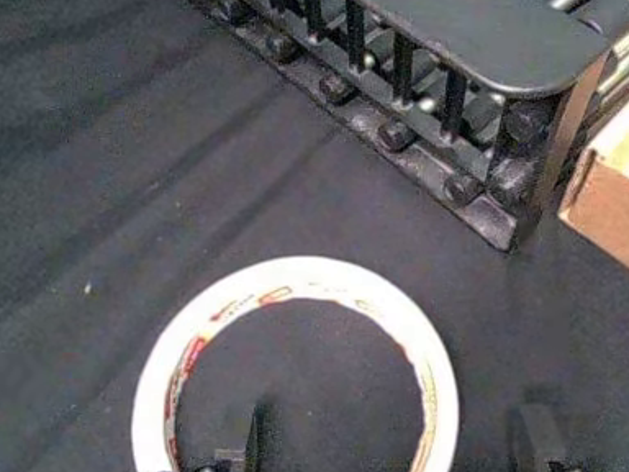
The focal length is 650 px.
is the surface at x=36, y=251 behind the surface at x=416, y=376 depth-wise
Yep.
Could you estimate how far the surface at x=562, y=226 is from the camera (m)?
Around 0.215 metres.
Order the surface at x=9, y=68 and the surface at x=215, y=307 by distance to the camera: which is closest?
The surface at x=215, y=307.
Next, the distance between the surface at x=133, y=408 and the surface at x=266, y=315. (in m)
Around 0.048 metres.
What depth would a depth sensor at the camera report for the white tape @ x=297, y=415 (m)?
Around 0.193 metres.
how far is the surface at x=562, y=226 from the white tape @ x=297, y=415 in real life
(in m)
Around 0.109 metres.
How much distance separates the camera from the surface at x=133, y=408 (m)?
Around 0.198 metres.
